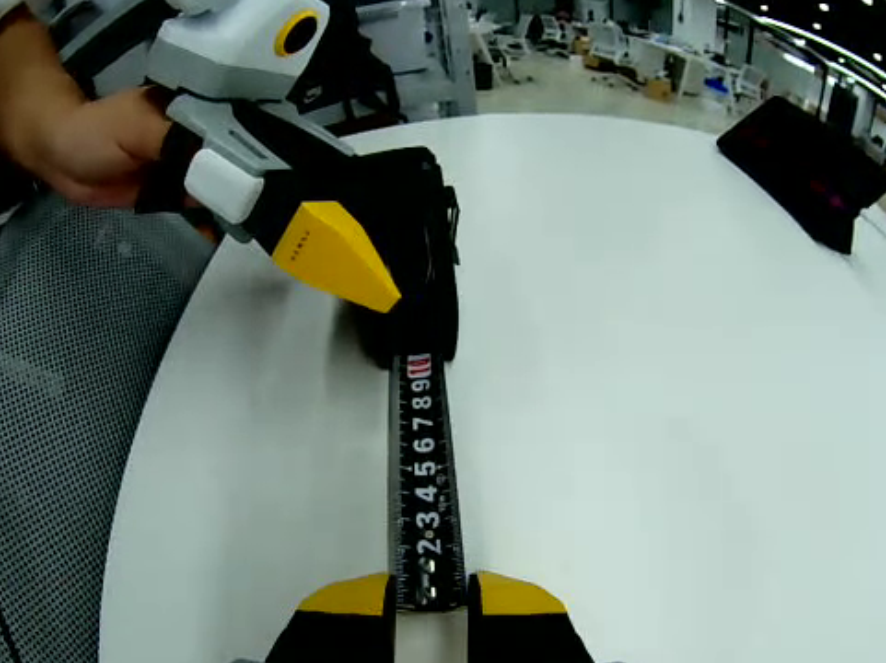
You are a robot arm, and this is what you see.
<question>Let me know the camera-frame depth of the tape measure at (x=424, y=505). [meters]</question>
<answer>0.124 m</answer>
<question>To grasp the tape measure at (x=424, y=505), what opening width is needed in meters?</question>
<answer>0.021 m</answer>
